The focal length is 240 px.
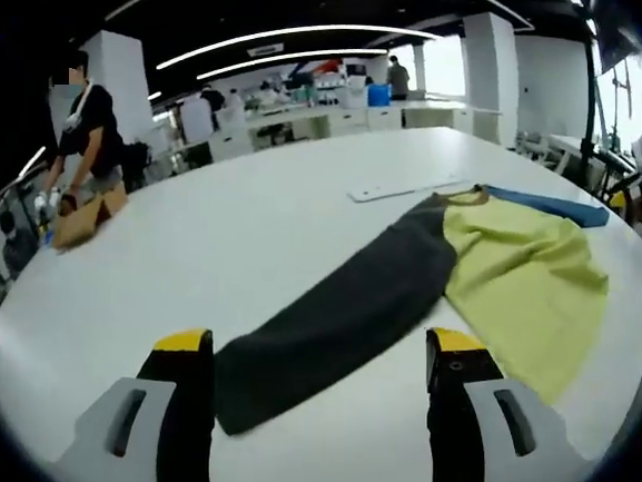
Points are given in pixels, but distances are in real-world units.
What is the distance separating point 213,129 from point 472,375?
8.134ft

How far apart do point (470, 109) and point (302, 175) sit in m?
2.947

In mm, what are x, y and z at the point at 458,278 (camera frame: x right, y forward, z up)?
(161, 240, -45)

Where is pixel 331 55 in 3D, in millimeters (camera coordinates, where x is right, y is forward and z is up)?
(268, 4575, 4647)

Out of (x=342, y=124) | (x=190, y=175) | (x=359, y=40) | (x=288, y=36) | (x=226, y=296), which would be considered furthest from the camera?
(x=359, y=40)

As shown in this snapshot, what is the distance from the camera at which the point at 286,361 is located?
192mm

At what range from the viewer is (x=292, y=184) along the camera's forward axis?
55.4cm

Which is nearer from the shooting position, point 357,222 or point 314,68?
point 357,222

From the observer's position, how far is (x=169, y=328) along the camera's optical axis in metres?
0.239

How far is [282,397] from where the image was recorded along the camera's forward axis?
0.166 m

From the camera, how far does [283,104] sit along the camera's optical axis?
15.970 feet

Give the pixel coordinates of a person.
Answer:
[80,127]

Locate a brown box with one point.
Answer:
[80, 216]

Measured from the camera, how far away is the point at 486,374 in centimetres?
6.4

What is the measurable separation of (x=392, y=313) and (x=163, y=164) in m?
2.611

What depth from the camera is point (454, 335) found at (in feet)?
0.313

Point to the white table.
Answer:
[230,238]

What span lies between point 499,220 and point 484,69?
13.658ft

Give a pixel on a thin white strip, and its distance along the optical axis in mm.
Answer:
(408,188), 455 mm

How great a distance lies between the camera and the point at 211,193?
59.6 centimetres

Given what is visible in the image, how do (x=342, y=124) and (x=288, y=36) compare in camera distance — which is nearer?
(x=342, y=124)
